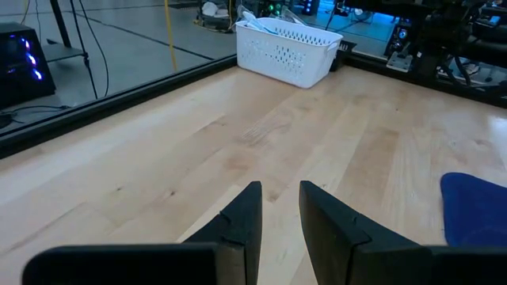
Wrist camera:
Is the arm lined up on the white basket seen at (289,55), give or take 3 centimetres? Return a boolean.
Answer: False
How far ahead along the tool axis is the white basket from the TCP (centimeters)?
Answer: 40.4 centimetres.
